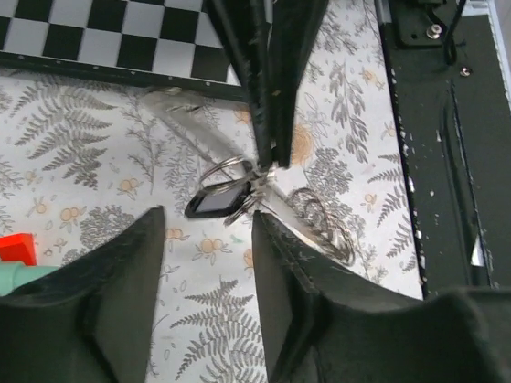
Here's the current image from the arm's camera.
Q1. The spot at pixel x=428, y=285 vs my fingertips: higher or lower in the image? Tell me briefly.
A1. In the image, the spot at pixel x=428, y=285 appears lower than the fingertips.

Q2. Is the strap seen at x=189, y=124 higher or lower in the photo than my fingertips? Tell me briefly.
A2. In the photo, the strap seen at x=189, y=124 appears higher than the fingertips.

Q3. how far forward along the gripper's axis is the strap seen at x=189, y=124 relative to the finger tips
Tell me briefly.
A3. I'd say 20.1 cm.

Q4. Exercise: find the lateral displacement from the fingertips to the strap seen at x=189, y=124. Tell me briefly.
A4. Looks like 2.1 cm left.

